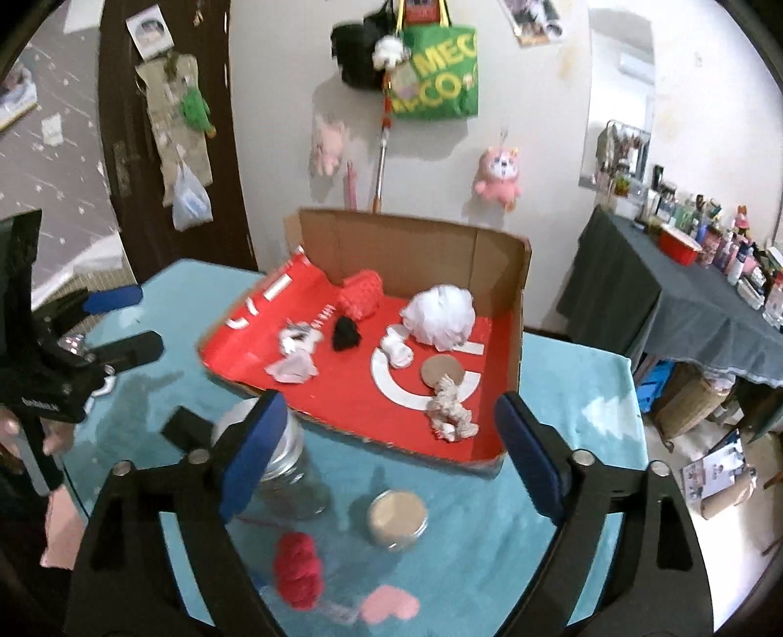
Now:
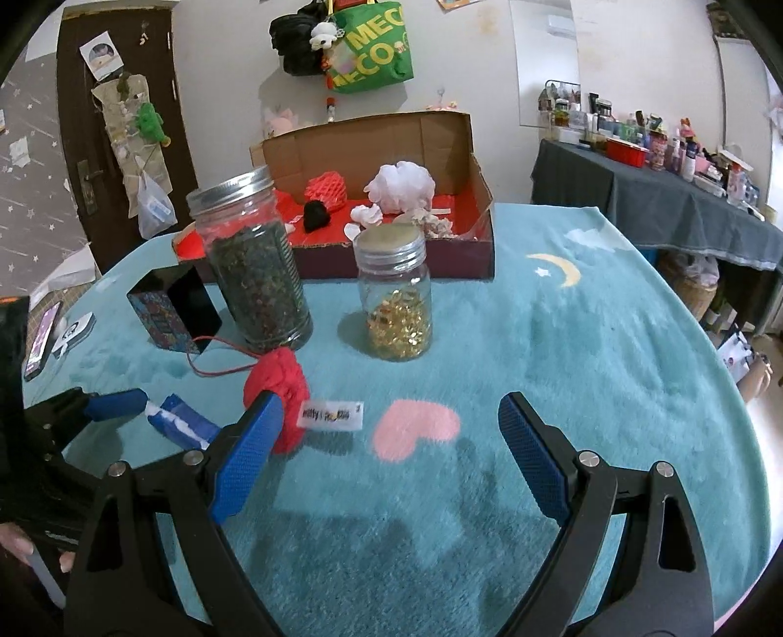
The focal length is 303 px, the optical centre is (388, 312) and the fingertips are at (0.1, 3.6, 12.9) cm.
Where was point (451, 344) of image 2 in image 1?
[434, 545]
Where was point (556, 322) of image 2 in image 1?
[524, 540]
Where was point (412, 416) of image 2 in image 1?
[389, 599]
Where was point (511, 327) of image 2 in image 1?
[486, 539]
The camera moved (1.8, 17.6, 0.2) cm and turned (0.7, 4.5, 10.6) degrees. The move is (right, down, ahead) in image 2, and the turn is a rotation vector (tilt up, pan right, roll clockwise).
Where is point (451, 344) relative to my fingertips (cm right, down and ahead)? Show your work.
Same point in image 1: (434, 545)
Lens distortion: too large to triangulate
Estimated depth ≈ 20.0 cm
Right of the camera = (x − centre x) × depth ÷ focal length = (451 − 388) × 20.0 ÷ 303 = 4.2 cm
Down from the camera = (y − centre y) × depth ÷ focal length = (344 − 312) × 20.0 ÷ 303 = 2.1 cm
From the fingertips = (right, down, depth) − fingertips = (4.2, 2.1, 20.0) − (0.1, 3.6, 12.9) = (4.1, -1.5, 7.1) cm
Is that point where the fingertips would close? no
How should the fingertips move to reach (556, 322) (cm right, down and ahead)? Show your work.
Same point in image 1: (524, 540)
Lens distortion: too large to triangulate
Estimated depth ≈ 20.2 cm
Right of the camera ≈ 12.6 cm
Down from the camera ≈ 0.7 cm
From the fingertips = (right, down, depth) − fingertips = (12.6, 0.7, 20.2) − (0.1, 3.6, 12.9) = (12.5, -2.9, 7.3) cm
Is that point where the fingertips would close? no
